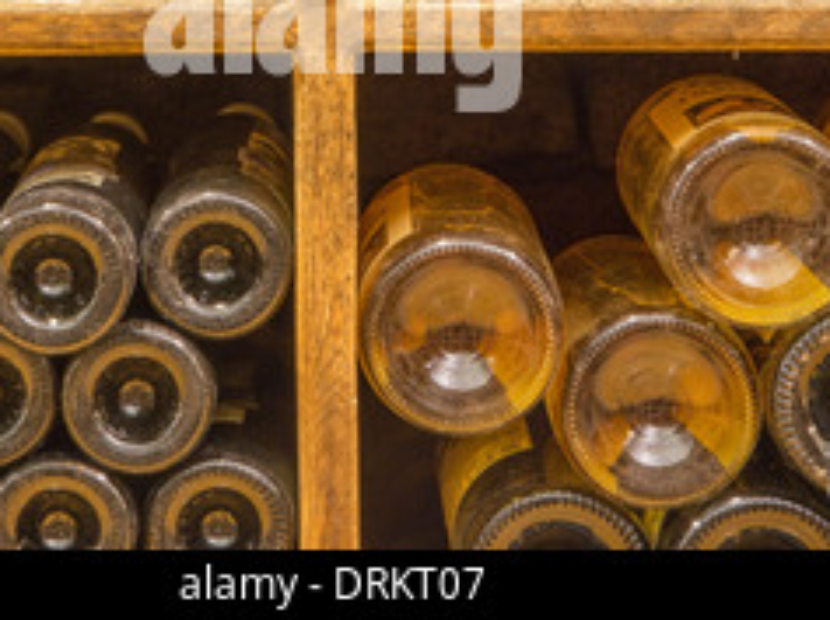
Operator: What depth would a depth sensor at the camera report for the clear glass bottle at (457, 302)?
Robot: 0.669 m
Operator: What depth would a depth sensor at the camera report for point (768, 194)?
Robot: 0.662 m
Operator: What depth would a depth sensor at the camera report for the bottle label at (709, 106)?
Robot: 0.702 m
Operator: What depth would a depth sensor at the camera report for point (782, 134)?
Robot: 0.649 m
Operator: What depth would a depth sensor at the camera report for point (78, 82)?
Robot: 0.886 m
Operator: What depth would a depth sensor at the camera report for point (236, 5)?
Robot: 0.646 m
Operator: Distance from the clear glass bottle at (457, 302) to the bottle label at (709, 106)?
Robot: 0.127 m
Operator: Using depth, how far is point (782, 134) from point (78, 82)?
Robot: 0.372 m
